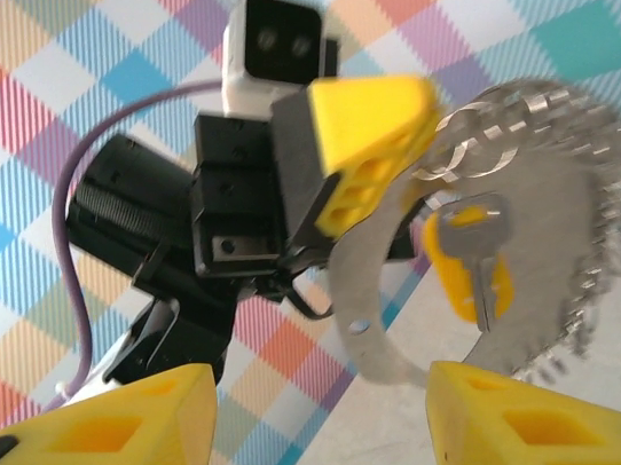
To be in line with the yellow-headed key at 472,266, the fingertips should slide 5.2 centimetres to the right.
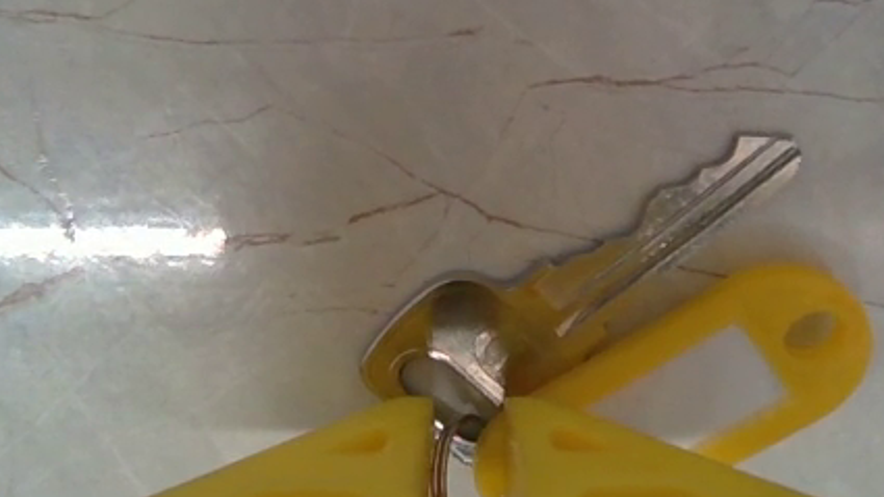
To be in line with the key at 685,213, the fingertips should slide 2.3 centimetres to the right.
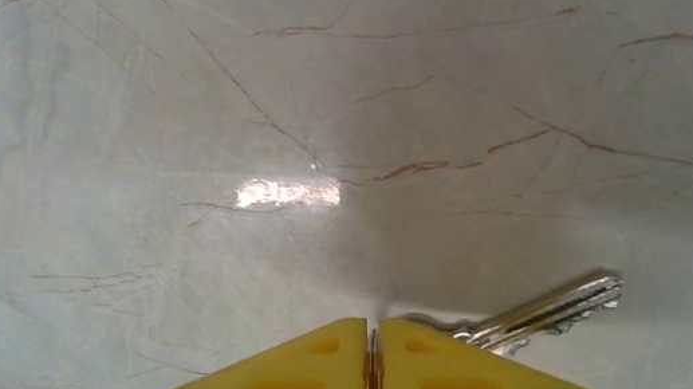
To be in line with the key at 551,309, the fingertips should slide 3.1 centimetres to the right.
